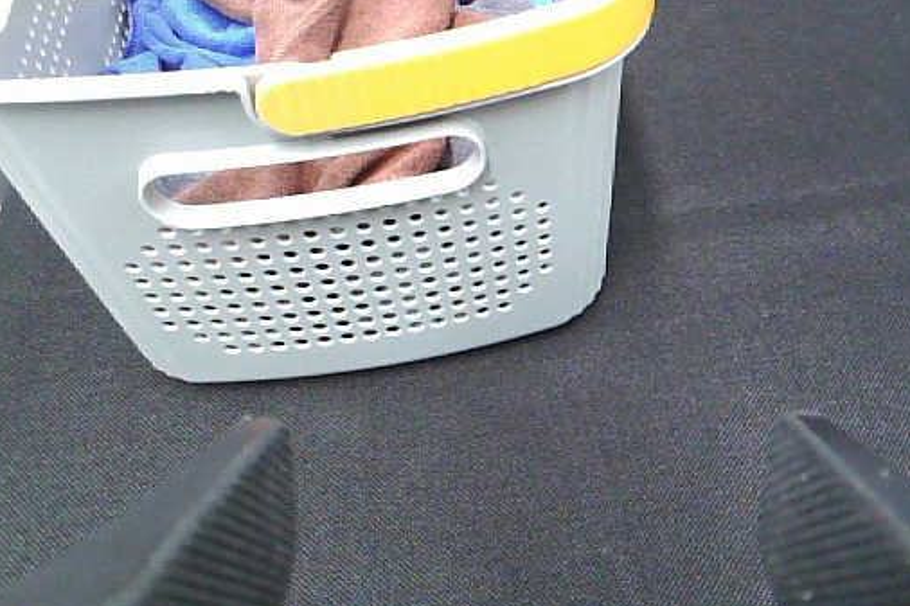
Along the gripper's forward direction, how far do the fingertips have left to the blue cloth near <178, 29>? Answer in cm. Approx. 39.0 cm
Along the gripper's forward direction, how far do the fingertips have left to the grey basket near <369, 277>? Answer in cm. Approx. 24.0 cm
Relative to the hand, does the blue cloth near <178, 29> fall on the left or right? Left
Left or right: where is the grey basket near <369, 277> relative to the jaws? Left
